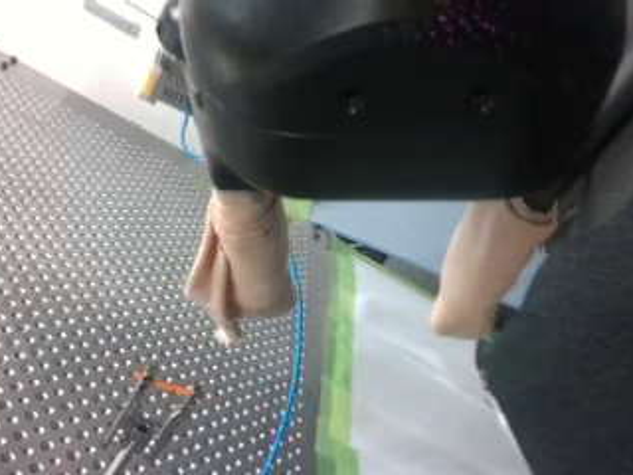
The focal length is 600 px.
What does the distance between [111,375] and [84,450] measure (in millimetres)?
81

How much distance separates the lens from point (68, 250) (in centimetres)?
63.2

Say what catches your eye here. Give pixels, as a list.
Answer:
- blue cable (299, 339)
- orange-tipped clip (180, 390)

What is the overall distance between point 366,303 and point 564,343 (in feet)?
0.945

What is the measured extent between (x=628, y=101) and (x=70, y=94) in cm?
110.1

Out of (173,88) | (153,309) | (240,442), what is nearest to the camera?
(173,88)

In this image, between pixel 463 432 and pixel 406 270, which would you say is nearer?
pixel 463 432

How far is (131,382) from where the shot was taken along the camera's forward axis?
21.28 inches

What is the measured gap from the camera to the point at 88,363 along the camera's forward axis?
1.745 feet

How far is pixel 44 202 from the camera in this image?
67.4 centimetres

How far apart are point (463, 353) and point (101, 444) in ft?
2.086

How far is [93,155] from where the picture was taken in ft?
2.634

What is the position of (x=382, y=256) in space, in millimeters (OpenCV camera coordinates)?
(118, 33, 1062)

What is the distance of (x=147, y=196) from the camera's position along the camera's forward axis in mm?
796

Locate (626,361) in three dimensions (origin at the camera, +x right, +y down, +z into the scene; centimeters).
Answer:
(39.7, 15.8, 75.7)

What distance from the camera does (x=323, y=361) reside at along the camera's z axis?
0.723 metres

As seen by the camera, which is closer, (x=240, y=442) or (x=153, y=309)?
(x=240, y=442)

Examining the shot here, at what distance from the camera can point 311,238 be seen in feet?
3.169
